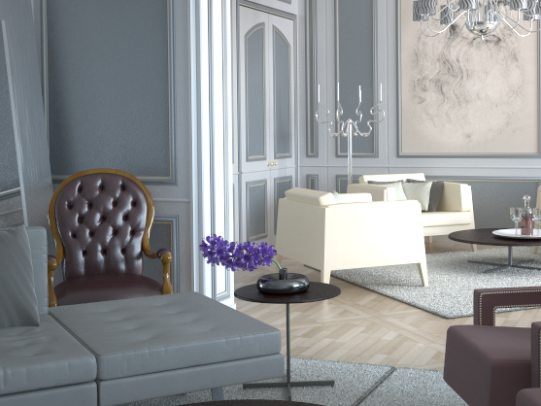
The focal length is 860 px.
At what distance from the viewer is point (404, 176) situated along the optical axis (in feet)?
23.7

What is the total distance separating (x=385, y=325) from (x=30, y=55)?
90.7 inches

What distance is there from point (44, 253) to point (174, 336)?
0.68m

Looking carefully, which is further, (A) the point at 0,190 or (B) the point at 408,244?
(B) the point at 408,244

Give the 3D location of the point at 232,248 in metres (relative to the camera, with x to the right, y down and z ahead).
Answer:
(-0.14, 0.17, 3.36)

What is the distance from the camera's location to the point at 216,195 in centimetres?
449

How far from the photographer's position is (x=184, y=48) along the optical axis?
4335 millimetres

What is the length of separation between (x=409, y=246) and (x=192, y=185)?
165 centimetres

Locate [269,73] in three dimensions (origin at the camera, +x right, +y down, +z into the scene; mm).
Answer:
(-8, -1126, 7450)

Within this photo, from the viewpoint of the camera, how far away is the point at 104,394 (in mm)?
2599

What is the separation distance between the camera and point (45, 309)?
321 centimetres

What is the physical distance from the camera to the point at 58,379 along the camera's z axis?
2540mm

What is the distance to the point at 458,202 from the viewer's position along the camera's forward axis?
6808mm

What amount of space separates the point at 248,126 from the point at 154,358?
454cm

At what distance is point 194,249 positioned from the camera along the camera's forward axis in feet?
14.4

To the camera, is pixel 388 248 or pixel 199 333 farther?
pixel 388 248

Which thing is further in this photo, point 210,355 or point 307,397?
point 307,397

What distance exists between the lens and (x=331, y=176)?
7953mm

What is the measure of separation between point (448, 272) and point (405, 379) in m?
2.55

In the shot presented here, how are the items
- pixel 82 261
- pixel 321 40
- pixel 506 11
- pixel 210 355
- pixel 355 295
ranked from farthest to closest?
pixel 321 40 → pixel 506 11 → pixel 355 295 → pixel 82 261 → pixel 210 355

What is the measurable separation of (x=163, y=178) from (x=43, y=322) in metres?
1.53

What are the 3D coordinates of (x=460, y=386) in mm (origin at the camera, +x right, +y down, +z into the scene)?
(594, 570, 2688)

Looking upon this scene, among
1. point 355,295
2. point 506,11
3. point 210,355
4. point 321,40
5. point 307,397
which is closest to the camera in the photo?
point 210,355
